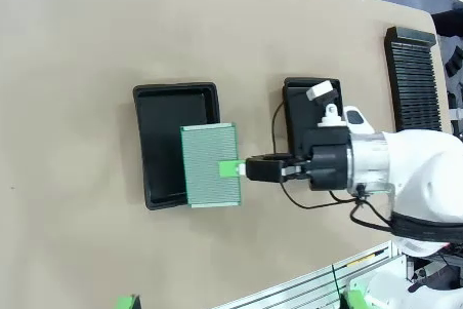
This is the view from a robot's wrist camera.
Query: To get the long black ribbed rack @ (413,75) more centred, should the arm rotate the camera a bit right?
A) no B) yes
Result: B
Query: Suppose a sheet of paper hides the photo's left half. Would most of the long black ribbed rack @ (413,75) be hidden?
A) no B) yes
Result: A
